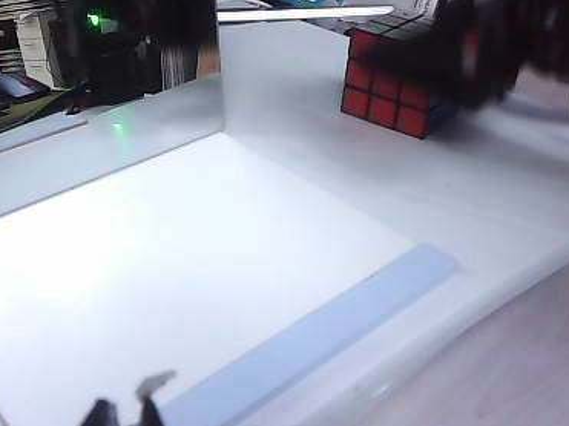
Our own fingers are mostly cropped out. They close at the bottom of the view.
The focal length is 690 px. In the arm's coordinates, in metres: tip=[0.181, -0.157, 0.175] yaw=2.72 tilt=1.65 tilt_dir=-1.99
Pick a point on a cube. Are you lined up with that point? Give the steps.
Cube: pixel (391, 89)
Where the gripper would land if lowered vertically: below the picture
Error right in the picture ≈ 0.124 m
Error up in the picture ≈ 0.326 m
Picture right, in the arm's axes = (cos(yaw), sin(yaw)) = (cos(2.72), sin(2.72)) = (-0.912, 0.409)
Picture up, in the arm's axes = (-sin(yaw), cos(yaw)) = (-0.409, -0.912)
Move = error right × picture right + error up × picture up = 0.124 × (-0.912, 0.409) + 0.326 × (-0.409, -0.912) = (-0.246, -0.247) m
Goal = tip + move = (0.181, -0.157) + (-0.246, -0.247) = (-0.065, -0.404) m
Length of the move = √((-0.246)² + (-0.247)²) = 0.349 m
Lined up (within 0.02 m)? 0.349 ≥ 0.02, so no
